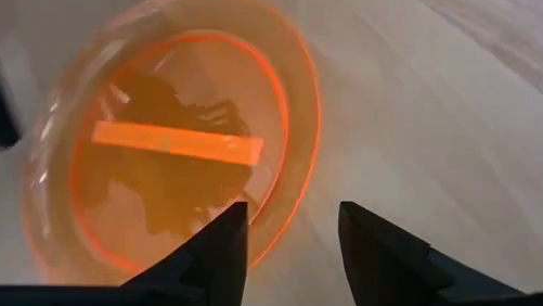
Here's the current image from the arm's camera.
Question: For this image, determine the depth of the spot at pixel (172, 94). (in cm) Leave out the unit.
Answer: 17.8

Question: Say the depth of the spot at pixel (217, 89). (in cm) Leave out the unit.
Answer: 17.1

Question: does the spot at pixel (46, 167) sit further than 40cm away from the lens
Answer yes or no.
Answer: No.

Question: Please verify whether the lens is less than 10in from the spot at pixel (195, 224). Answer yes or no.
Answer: Yes.

